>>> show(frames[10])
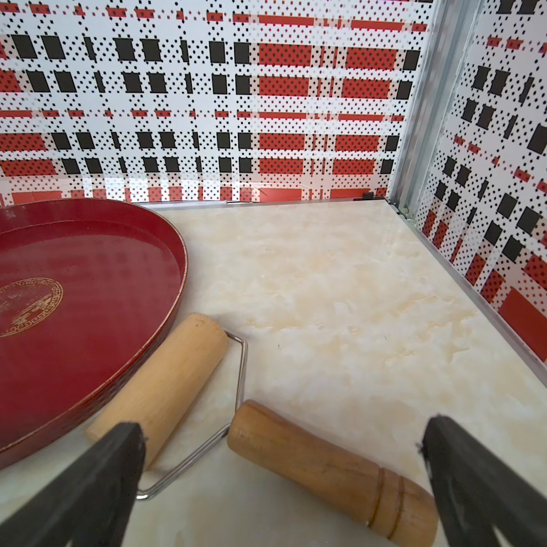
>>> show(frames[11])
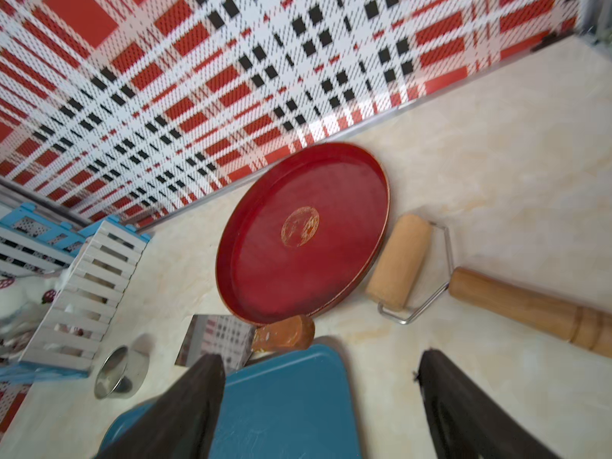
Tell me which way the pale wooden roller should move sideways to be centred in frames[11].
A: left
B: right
A: left
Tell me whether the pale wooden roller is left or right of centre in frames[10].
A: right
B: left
B: left
